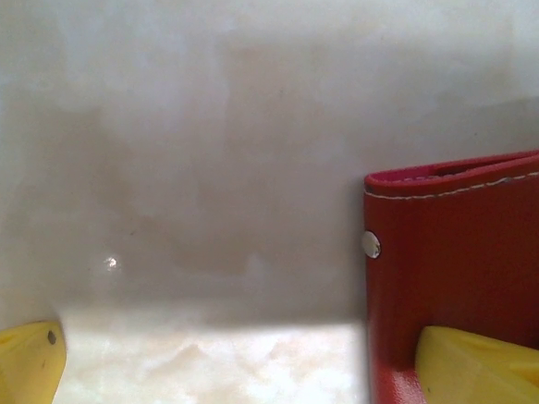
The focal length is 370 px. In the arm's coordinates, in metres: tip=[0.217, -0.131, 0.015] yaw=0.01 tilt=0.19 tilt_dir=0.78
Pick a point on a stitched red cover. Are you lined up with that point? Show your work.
Stitched red cover: at (456, 225)
Spot straight below the gripper: (237, 328)
Offset right in the image ≈ 0.047 m
Offset up in the image ≈ 0.034 m
Image right, in the arm's axes = (cos(yaw), sin(yaw)) = (cos(0.01), sin(0.01)) = (1.000, 0.010)
Image up, in the arm's axes = (-sin(yaw), cos(yaw)) = (-0.010, 1.000)
Move = offset right · image right + offset up · image up = 0.047 · (1.000, 0.010) + 0.034 · (-0.010, 1.000) = (0.047, 0.034) m
Goal = tip + move = (0.217, -0.131) + (0.047, 0.034) = (0.264, -0.097) m
Length of the move = √(0.047² + 0.034²) = 0.058 m
Lined up (within 0.02 m)? 0.058 ≥ 0.02, so no
